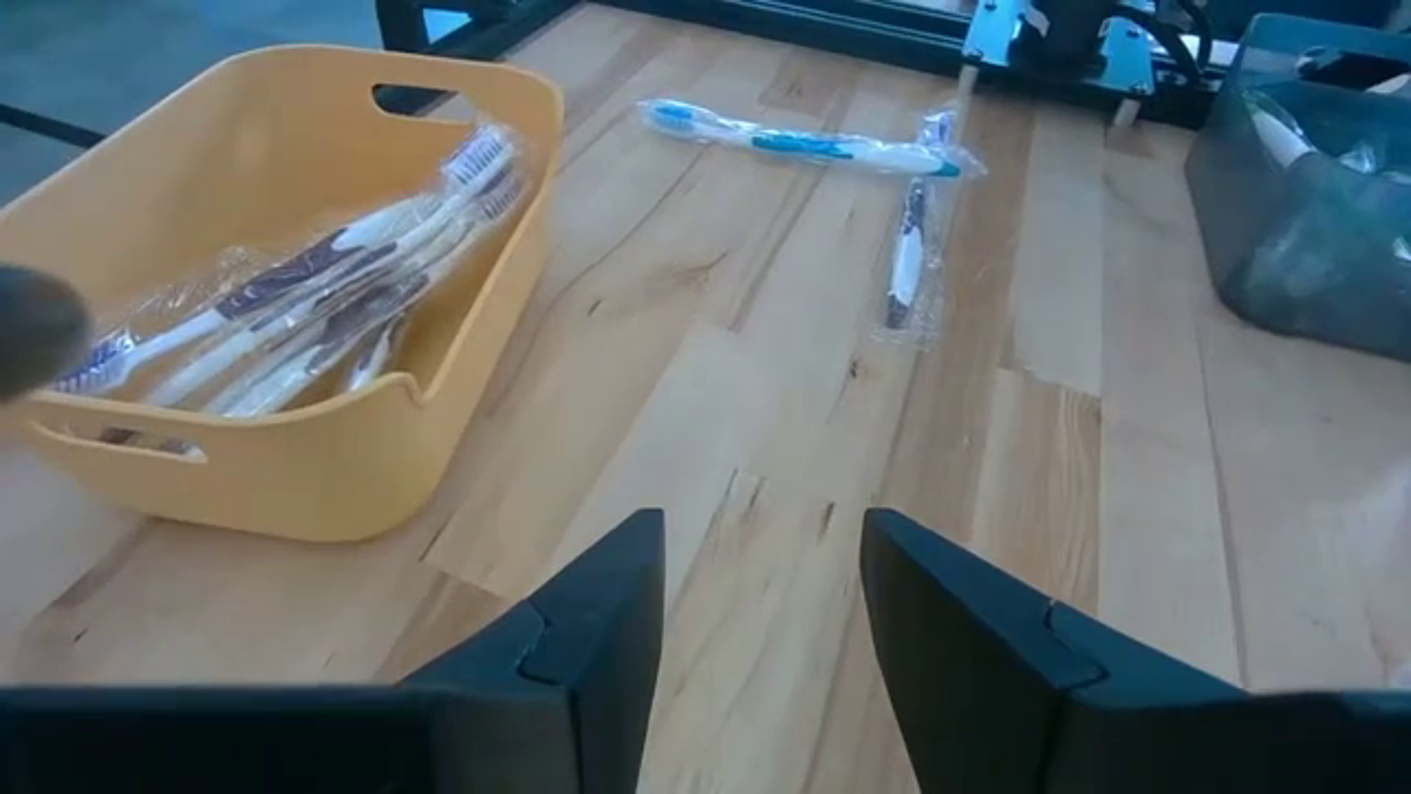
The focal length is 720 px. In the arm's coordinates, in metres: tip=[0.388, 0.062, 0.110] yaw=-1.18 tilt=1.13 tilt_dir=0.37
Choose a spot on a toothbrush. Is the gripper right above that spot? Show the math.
Toothbrush: at (673, 117)
Where the gripper would land: (729, 785)
Gap right in the picture ≈ -0.028 m
Gap up in the picture ≈ 0.368 m
Picture right, in the arm's axes = (cos(yaw), sin(yaw)) = (cos(-1.18), sin(-1.18)) = (0.381, -0.925)
Picture up, in the arm's axes = (-sin(yaw), cos(yaw)) = (0.925, 0.381)
Move = gap right × picture right + gap up × picture up = -0.028 × (0.381, -0.925) + 0.368 × (0.925, 0.381) = (0.330, 0.166) m
New position = tip + move = (0.388, 0.062) + (0.330, 0.166) = (0.718, 0.228) m
Length of the move = √(0.330² + 0.166²) = 0.369 m
Lined up (within 0.02 m)? 0.369 ≥ 0.02, so no
